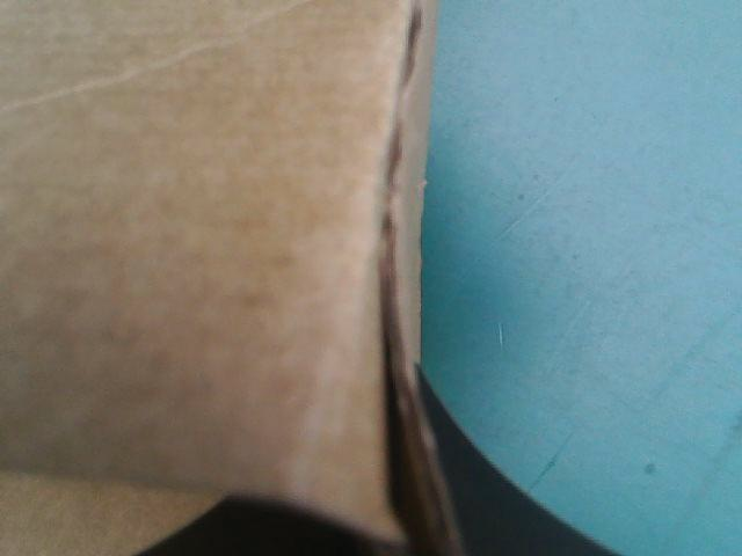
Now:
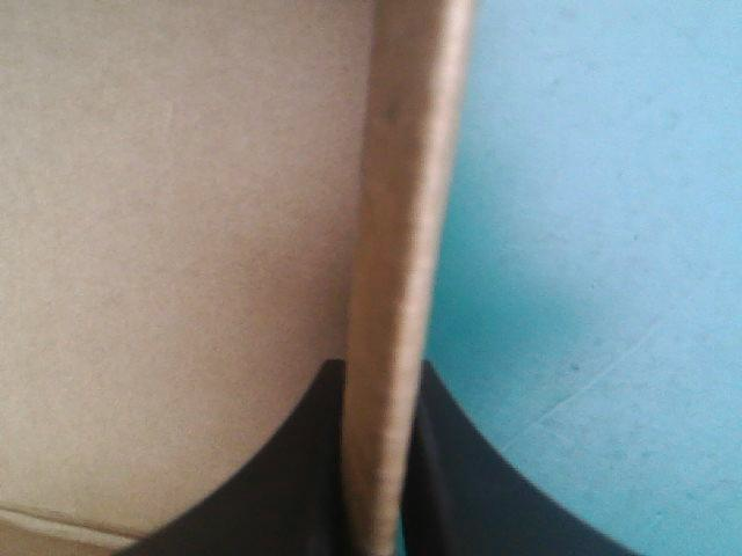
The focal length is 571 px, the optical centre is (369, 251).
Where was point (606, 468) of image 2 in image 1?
[548, 270]
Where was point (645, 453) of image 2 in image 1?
[574, 256]
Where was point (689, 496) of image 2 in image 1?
[609, 285]
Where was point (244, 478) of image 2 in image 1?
on the gripper
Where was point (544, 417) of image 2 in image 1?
[501, 236]
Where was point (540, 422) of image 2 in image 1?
[499, 240]
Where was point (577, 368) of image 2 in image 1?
[522, 197]
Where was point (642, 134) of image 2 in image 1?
[554, 28]
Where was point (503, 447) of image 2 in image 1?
[474, 261]
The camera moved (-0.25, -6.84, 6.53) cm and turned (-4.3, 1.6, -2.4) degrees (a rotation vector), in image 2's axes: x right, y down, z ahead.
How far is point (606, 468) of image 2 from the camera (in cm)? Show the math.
Same point in image 1: (548, 270)
Lens distortion: small
With the camera's turn undone = (548, 270) rotated by (4.3, -1.6, 2.4) degrees = (531, 234)
Shift in y = 234 - 468 = -234 px
Pixels from centre = 234 - 251 = -17 px
Depth = (focal length × move down - pixels from centre × move ahead) / shift = (571 × (-6.84) - (-17) × 6.53) / (-234) = (-3905.64 - (-111.01)) / (-234) = -3794.63 / (-234) = 16.2 cm
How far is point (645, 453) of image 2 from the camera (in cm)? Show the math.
Same point in image 1: (574, 256)
Lens distortion: small
With the camera's turn undone = (574, 256) rotated by (4.3, -1.6, 2.4) degrees = (557, 221)
Shift in y = 221 - 453 = -232 px
Pixels from centre = 221 - 251 = -30 px
Depth = (focal length × move down - pixels from centre × move ahead) / shift = (571 × (-6.84) - (-30) × 6.53) / (-232) = (-3905.64 - (-195.9)) / (-232) = -3709.74 / (-232) = 16.0 cm
